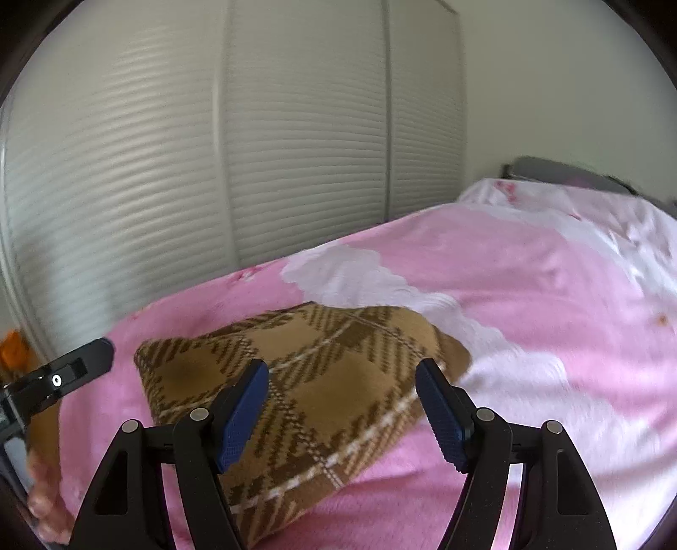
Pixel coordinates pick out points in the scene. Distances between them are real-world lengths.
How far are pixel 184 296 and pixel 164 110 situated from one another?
71.3 cm

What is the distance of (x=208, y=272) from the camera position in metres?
0.889

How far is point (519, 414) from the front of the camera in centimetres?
15.5

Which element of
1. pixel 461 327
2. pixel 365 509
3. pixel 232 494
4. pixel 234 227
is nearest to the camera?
pixel 232 494

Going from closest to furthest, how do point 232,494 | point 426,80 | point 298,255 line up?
point 232,494 < point 298,255 < point 426,80

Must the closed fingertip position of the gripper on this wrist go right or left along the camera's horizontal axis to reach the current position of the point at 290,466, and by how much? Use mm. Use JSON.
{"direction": "left", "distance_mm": 29}

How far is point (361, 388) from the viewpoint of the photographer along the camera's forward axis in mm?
160

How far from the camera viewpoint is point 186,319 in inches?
12.20

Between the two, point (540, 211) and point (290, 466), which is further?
point (540, 211)

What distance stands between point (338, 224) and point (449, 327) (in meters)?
1.052

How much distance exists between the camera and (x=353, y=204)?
124.3 centimetres

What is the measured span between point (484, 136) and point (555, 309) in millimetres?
1942

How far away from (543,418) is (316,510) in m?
0.184

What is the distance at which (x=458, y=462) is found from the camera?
0.063 metres

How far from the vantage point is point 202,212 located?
0.791 meters

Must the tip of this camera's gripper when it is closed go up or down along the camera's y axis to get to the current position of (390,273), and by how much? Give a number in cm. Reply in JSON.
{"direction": "up", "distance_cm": 5.9}

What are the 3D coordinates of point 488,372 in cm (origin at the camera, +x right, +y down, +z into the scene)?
(12.7, 7.1, 19.3)

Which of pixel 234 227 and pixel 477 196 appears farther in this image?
pixel 234 227

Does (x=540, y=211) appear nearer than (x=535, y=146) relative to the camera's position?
Yes

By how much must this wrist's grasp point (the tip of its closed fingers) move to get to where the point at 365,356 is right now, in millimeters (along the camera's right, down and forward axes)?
(16, 11, 54)

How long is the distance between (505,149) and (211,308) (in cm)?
204.6

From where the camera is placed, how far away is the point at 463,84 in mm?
1414

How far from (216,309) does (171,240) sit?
2.045 ft

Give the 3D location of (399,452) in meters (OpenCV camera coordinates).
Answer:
(0.041, 0.116, 0.159)

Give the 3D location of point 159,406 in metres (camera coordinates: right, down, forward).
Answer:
(-0.134, 0.085, 0.142)

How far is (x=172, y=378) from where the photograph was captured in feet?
0.543

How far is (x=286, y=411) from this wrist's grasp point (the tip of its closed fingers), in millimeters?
55
